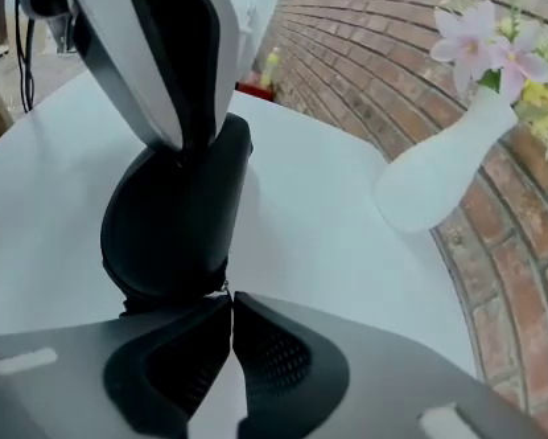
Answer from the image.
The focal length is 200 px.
**Question:** Which is at less depth: the spot at (x=362, y=37) or the case at pixel (x=174, y=217)?
**Answer:** The case at pixel (x=174, y=217).

**Question:** How far would I have to move to get from the spot at (x=139, y=85) to the spot at (x=380, y=156) in a straight line?
**Answer:** Roughly 48.1 cm.

**Question:** Give an estimate of the distance between the spot at (x=259, y=300) and the case at pixel (x=174, y=217).
**Answer:** Roughly 6.3 cm.

**Question:** Given 87 cm, is the spot at (x=380, y=156) nearer the camera than that? Return a boolean.
**Answer:** True

**Question:** please estimate depth for the spot at (x=322, y=187)
**Answer:** Roughly 24.3 cm.

**Question:** For this image, determine the depth of the spot at (x=259, y=300).
**Answer:** Roughly 10.6 cm.

**Question:** Can you tell how far the spot at (x=139, y=85) is from the camera?
**Answer:** Roughly 5.5 cm.

**Question:** Need to know how much deeper the spot at (x=303, y=78) is than the spot at (x=106, y=277).
**Answer:** Roughly 73.7 cm.

